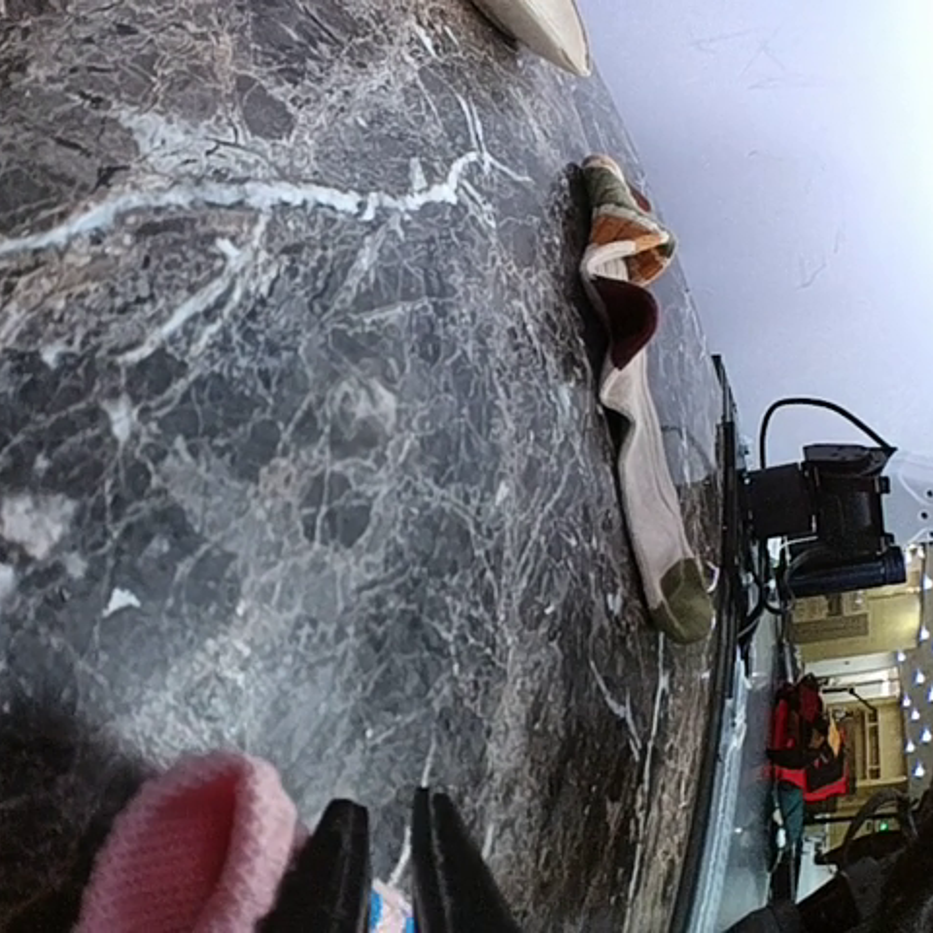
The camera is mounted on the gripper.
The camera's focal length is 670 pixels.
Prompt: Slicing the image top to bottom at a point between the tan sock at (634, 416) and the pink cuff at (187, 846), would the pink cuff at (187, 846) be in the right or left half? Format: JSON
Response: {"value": "left"}

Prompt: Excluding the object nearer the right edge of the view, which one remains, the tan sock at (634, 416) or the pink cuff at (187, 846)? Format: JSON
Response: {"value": "the pink cuff"}

